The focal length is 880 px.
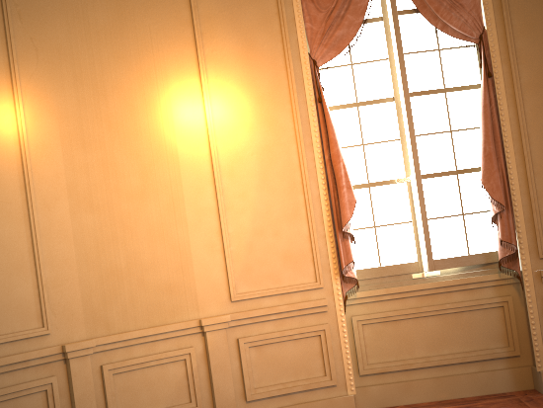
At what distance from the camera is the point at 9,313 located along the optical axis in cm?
525

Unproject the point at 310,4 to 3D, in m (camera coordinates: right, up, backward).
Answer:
(0.29, 1.47, -6.50)

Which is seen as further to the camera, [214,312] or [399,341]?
[399,341]

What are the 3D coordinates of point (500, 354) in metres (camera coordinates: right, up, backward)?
(1.70, -1.12, -6.54)

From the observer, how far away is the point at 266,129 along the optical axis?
6372mm

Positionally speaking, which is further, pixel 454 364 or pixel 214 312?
pixel 454 364

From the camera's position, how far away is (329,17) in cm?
647

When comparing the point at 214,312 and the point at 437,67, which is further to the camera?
the point at 437,67

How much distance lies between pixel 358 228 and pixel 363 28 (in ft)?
4.91

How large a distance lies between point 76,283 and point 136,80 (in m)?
1.46

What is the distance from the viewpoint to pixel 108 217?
5.81m

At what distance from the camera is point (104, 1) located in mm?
5979

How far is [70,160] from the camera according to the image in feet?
18.7

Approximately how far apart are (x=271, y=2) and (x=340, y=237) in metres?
1.79

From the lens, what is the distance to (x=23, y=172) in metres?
5.45

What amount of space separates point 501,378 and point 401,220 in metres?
1.39

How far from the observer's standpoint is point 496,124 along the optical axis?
20.8 feet

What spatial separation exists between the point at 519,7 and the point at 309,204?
206 cm

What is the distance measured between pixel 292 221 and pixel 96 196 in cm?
145

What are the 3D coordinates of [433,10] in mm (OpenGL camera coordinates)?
(1186, 1414, -6448)

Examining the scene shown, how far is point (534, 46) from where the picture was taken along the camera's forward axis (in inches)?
248
